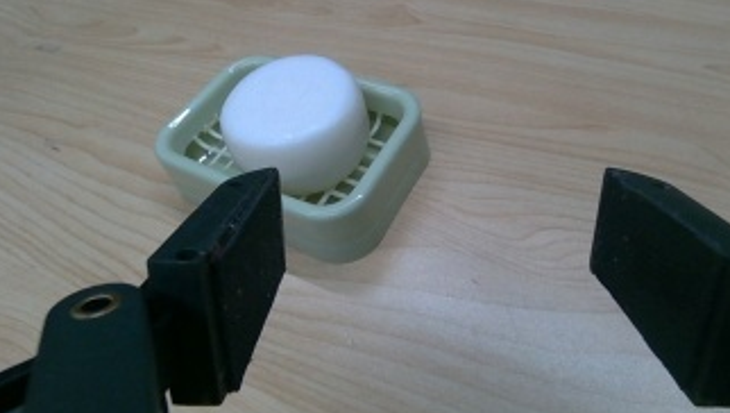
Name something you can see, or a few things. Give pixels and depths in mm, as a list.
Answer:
- dish [384, 200]: 219 mm
- soap [293, 132]: 207 mm

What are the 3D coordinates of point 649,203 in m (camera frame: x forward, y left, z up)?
(0.080, -0.048, 0.001)

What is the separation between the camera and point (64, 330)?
6.4cm

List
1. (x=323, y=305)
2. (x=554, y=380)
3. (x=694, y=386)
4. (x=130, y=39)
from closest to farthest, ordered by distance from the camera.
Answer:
(x=694, y=386) < (x=554, y=380) < (x=323, y=305) < (x=130, y=39)

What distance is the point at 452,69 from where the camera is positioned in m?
0.291

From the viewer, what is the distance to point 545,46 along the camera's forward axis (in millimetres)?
288

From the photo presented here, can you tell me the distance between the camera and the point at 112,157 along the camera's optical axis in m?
0.300

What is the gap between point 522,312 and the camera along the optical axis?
19.6cm

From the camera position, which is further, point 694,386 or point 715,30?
point 715,30

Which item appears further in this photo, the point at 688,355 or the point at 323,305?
the point at 323,305

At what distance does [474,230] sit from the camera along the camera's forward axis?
0.222 meters

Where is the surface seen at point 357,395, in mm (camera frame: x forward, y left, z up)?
(190, 3, -71)

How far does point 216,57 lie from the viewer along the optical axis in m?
0.343

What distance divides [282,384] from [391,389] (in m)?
0.043

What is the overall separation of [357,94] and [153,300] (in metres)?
0.163

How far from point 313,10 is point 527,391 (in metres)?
0.294

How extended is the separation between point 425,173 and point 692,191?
0.403 ft

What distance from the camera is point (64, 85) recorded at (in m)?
0.359
